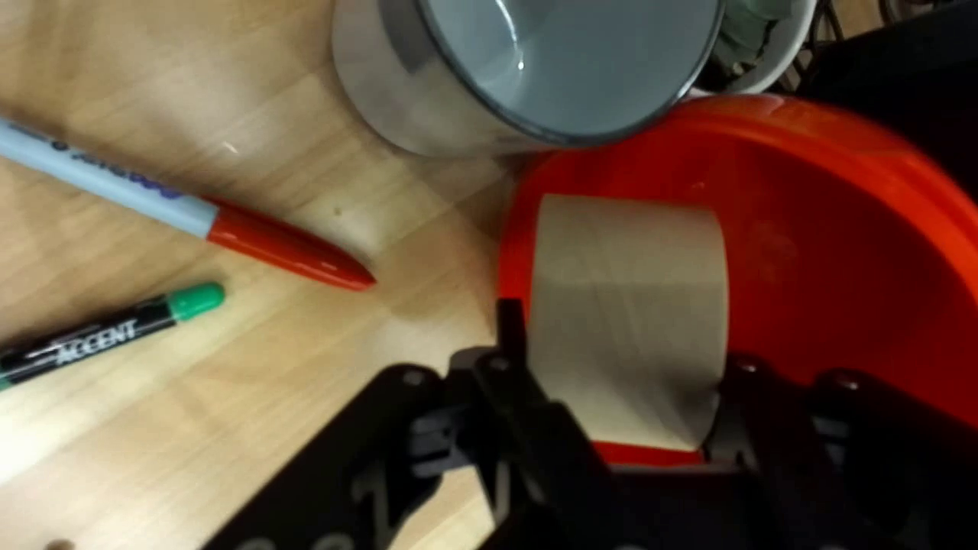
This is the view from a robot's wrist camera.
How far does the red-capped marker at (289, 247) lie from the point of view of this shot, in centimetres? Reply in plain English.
The red-capped marker at (289, 247) appears at a camera distance of 17.6 cm.

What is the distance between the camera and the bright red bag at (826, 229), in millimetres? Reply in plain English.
The z-distance from the camera to the bright red bag at (826, 229) is 177 mm.

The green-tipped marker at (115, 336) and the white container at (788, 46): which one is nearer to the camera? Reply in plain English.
The green-tipped marker at (115, 336) and the white container at (788, 46) differ in depth, and the closer of them is the green-tipped marker.

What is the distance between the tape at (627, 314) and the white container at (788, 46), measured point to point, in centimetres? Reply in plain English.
The 3D distance between the tape at (627, 314) and the white container at (788, 46) comes to 14.3 cm.

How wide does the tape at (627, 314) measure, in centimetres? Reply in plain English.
A gripper closing on the tape at (627, 314) needs an opening of about 4.3 cm.

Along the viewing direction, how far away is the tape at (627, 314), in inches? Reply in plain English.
In this image, the depth of the tape at (627, 314) is roughly 4.9 in.

